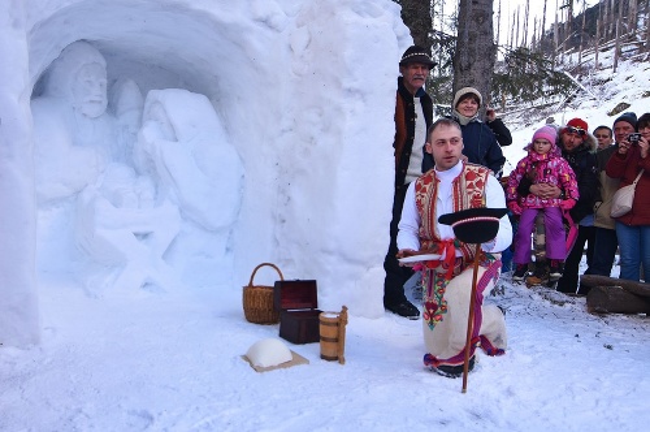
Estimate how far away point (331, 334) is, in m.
2.805
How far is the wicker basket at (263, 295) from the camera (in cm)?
332.0
